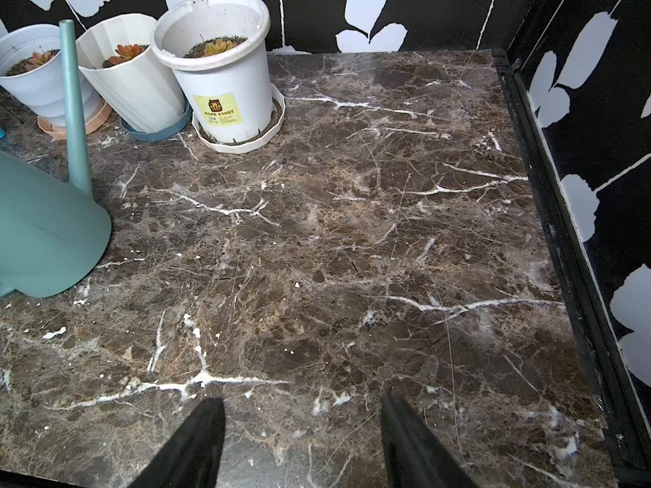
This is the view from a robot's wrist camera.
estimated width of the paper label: 5.9 centimeters
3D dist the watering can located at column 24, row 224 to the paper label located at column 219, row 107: 27.7 centimeters
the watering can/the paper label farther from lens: the paper label
